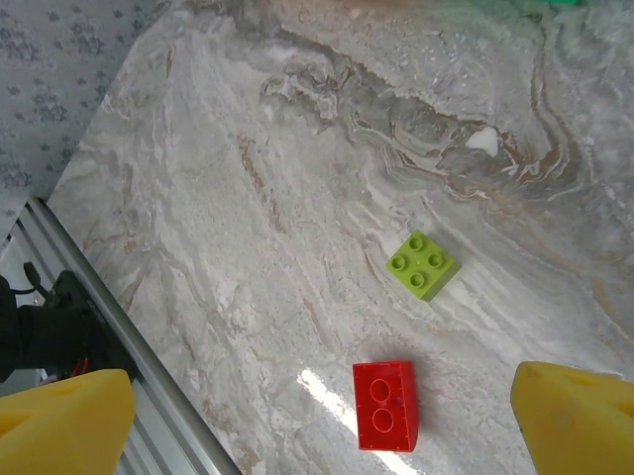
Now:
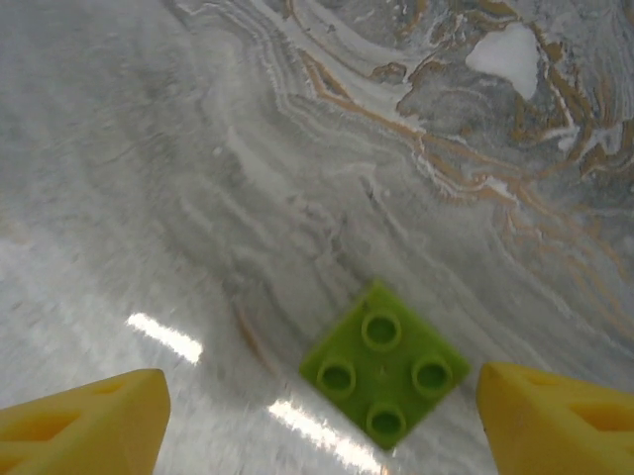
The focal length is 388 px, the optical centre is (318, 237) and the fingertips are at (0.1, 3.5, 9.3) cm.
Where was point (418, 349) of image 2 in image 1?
[429, 250]
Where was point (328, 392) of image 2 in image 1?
[393, 270]
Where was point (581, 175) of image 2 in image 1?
[521, 185]
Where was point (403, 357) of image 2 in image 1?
[424, 254]
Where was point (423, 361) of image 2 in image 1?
[430, 254]
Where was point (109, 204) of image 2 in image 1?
[319, 215]
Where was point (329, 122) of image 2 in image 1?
[407, 175]
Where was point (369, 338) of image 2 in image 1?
[410, 246]
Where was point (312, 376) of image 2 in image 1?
[388, 265]
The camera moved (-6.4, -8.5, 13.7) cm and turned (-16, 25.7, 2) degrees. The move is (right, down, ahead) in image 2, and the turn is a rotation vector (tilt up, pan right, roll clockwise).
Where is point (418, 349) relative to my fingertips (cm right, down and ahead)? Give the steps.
In image 1: (429, 250)
Lens distortion: small
With the camera's turn undone = (429, 250) rotated by (16, -25.7, -2) degrees = (249, 138)
Disparity in y = 138 - 349 = -211 px
Pixels from centre = 138 - 237 = -99 px
Depth = (focal length × move down - pixels from centre × move ahead) / disparity = (388 × (-8.5) - (-99) × 13.7) / (-211) = (-3298 - (-1356.3)) / (-211) = -1941.7 / (-211) = 9.2 cm
Right of the camera = (x - centre x) × depth / focal length = (418 - 318) × 9.2 / 388 = 2.4 cm
Down from the camera = (y - centre y) × depth / focal length = (349 - 237) × 9.2 / 388 = 2.7 cm
From the fingertips = (right, down, depth) - fingertips = (2.4, 2.7, 9.2) - (0.1, 3.5, 9.3) = (2.3, -0.8, -0.1) cm
Between the fingers? maybe
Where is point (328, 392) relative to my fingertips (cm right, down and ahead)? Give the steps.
In image 1: (393, 270)
Lens distortion: small
With the camera's turn undone = (393, 270) rotated by (16, -25.7, -2) degrees = (214, 159)
Disparity in y = 159 - 392 = -233 px
Pixels from centre = 159 - 237 = -78 px
Depth = (focal length × move down - pixels from centre × move ahead) / disparity = (388 × (-8.5) - (-78) × 13.7) / (-233) = (-3298 - (-1068.6)) / (-233) = -2229.4 / (-233) = 9.6 cm
Right of the camera = (x - centre x) × depth / focal length = (328 - 318) × 9.6 / 388 = 0.2 cm
Down from the camera = (y - centre y) × depth / focal length = (392 - 237) × 9.6 / 388 = 3.8 cm
From the fingertips = (right, down, depth) - fingertips = (0.2, 3.8, 9.6) - (0.1, 3.5, 9.3) = (0.1, 0.3, 0.3) cm
Between the fingers? yes
